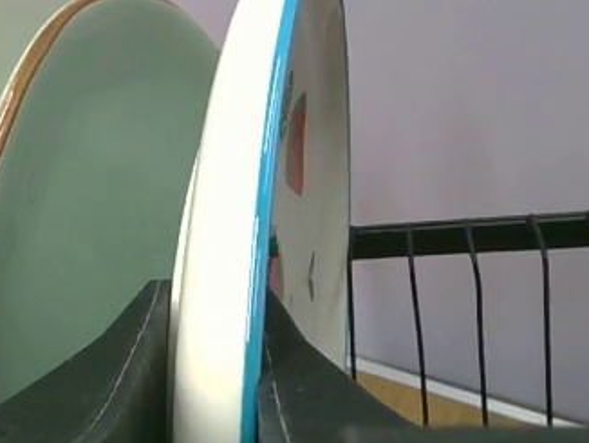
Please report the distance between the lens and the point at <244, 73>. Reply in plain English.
Estimated at 0.119 metres.
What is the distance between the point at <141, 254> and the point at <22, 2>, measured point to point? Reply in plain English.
They're about 0.071 metres apart.
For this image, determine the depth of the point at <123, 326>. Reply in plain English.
0.113 metres from the camera.
